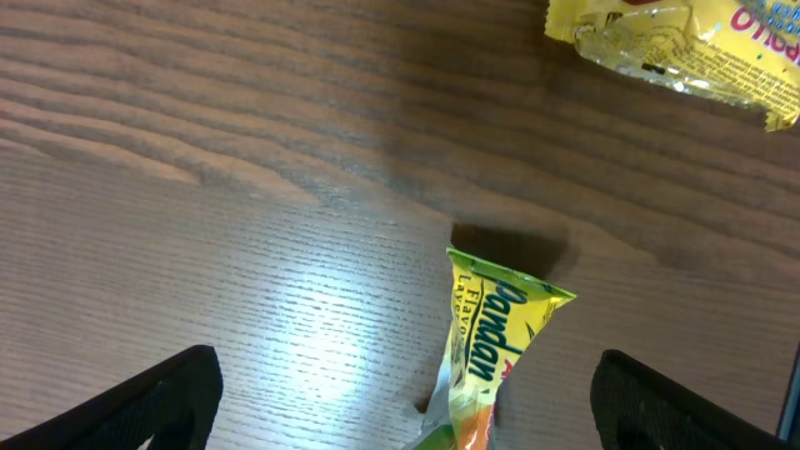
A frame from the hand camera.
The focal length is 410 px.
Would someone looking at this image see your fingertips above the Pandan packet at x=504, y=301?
no
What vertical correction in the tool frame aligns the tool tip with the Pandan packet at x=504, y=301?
down: 3.0cm
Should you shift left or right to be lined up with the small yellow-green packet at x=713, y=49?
right
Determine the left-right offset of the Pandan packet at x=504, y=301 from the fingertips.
right: 4.3cm
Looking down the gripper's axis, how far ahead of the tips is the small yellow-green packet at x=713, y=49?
9.4cm
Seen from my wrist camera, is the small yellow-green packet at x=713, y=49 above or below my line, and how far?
up: 6.5cm
